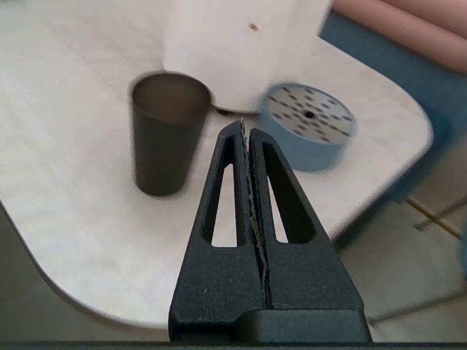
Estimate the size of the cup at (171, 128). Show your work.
Physical size ≈ 12.4 cm
Edges: (171, 73), (171, 194)
Size in the image = 194 - 73 = 121 px
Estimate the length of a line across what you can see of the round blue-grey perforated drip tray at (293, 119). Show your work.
Physical size ≈ 11.6 cm
Edges: (263, 100), (343, 151)
Size in the image = √((343 - 263)² + (151 - 100)²) = 95 px
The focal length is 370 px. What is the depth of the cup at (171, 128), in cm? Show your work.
Distance from the camera = focal length × physical size / size in the image = 370 × 12.4 / 121 = 37.9 cm
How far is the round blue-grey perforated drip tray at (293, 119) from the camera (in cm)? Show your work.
Distance from the camera = focal length × physical size / size in the image = 370 × 11.6 / 95 = 45.2 cm
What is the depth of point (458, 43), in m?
1.142
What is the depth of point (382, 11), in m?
1.237
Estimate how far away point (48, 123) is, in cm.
44.5
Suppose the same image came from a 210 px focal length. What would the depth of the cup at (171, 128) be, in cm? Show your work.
Distance from the camera = focal length × physical size / size in the image = 210 × 12.4 / 121 = 21.5 cm
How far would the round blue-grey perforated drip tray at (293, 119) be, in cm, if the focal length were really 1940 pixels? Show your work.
Distance from the camera = focal length × physical size / size in the image = 1940 × 11.6 / 95 = 236.9 cm
